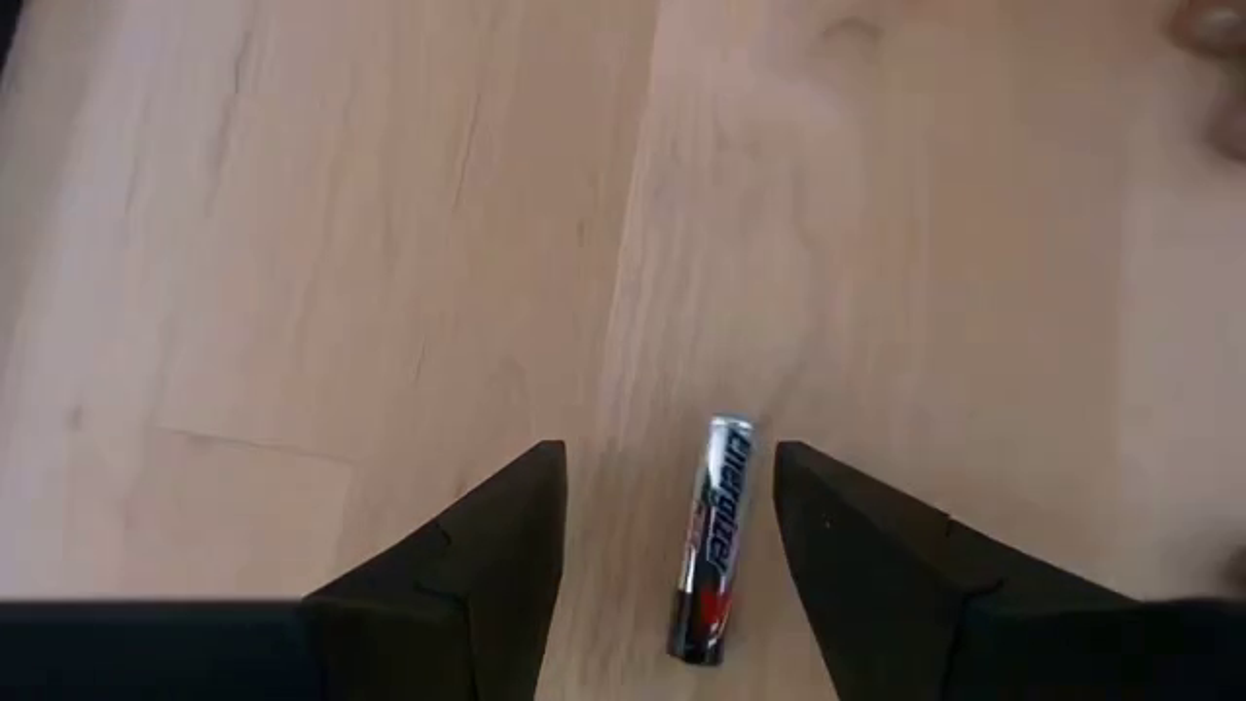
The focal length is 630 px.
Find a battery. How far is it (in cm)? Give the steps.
Location: (721, 493)
Endpoints: (692, 662), (733, 418)
Size in pixels = √((733 − 692)² + (662 − 418)²) = 247 px
True size ≈ 4.1 cm
Depth = focal length × true size / size in pixels = 630 × 4.1 / 247 = 10.5 cm
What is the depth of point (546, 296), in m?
0.118
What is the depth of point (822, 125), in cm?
11.8
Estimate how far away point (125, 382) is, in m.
0.126
